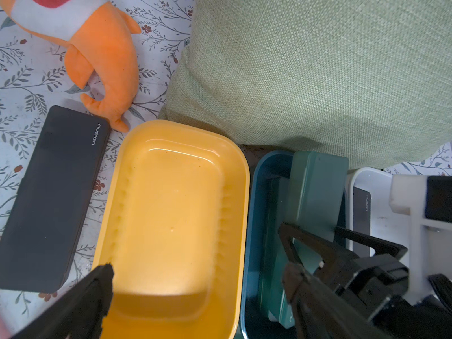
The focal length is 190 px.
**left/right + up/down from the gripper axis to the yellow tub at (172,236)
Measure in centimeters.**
To line the gripper up with the yellow tub at (172,236) in its own frame, it should move 4.3 cm to the left and 11.2 cm down.

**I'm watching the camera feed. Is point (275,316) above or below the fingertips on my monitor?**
In the photo, point (275,316) is below the fingertips.

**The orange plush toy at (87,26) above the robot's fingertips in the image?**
Yes.

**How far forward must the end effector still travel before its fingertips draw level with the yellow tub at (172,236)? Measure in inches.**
Still 5.3 in.

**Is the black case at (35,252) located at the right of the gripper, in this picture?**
no

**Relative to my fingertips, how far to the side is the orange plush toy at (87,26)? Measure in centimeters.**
Probably 13.1 cm to the left.

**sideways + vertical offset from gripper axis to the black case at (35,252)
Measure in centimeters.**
To center the black case at (35,252) on the tool axis, the gripper moves 18.8 cm to the left and 8.6 cm down.

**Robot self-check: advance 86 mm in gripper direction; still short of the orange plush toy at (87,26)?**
yes

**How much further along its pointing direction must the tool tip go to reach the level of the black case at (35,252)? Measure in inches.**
3.4 in along the approach axis.

